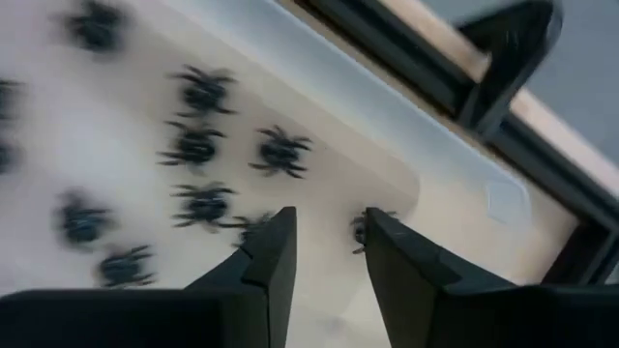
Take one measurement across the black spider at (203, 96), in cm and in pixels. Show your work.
True size ≈ 2.2 cm
Edges: (203, 72), (203, 115)
Size in pixels = 115 - 72 = 43 px
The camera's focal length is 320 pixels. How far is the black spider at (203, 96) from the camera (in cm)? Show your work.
Depth = focal length × true size / size in pixels = 320 × 2.2 / 43 = 16.4 cm
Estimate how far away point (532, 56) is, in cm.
15.1
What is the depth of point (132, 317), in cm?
3.4
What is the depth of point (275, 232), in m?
0.08
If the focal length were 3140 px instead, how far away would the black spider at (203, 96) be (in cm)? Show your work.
Depth = focal length × true size / size in pixels = 3140 × 2.2 / 43 = 160.7 cm
